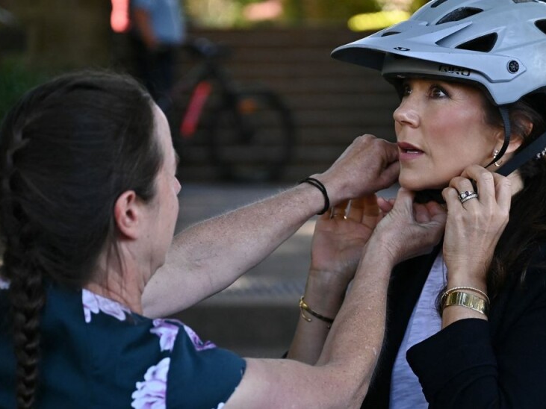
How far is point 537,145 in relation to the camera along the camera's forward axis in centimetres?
258

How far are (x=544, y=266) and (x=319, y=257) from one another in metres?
0.70

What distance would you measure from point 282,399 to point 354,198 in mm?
990

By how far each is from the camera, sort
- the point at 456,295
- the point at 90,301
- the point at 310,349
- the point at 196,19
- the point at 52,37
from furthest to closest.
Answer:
the point at 196,19, the point at 52,37, the point at 310,349, the point at 456,295, the point at 90,301

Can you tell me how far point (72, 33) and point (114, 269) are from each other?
26.0ft

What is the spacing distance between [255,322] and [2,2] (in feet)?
18.0

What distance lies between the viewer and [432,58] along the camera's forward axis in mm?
2424

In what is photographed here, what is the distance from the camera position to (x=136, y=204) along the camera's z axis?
1.91 metres

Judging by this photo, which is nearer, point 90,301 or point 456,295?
point 90,301

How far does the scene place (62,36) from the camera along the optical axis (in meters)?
9.37

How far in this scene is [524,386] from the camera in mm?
2144

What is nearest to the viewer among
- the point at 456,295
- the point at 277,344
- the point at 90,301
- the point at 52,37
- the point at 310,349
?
the point at 90,301

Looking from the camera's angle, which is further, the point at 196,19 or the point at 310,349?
the point at 196,19

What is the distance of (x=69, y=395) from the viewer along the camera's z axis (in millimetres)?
1780

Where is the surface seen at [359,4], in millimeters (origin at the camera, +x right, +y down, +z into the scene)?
(1348, -3110, 15566)

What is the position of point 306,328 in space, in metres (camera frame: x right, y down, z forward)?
(0.09, 0.34, 2.73)

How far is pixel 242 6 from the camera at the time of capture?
18.4 meters

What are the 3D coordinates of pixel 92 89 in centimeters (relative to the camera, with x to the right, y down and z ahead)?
(-33, -21, 187)

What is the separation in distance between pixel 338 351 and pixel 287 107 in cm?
771

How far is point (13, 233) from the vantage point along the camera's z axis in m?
1.84

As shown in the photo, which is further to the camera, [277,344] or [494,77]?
[277,344]

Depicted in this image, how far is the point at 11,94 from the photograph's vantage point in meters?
6.53

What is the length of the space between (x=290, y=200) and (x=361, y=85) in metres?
8.34
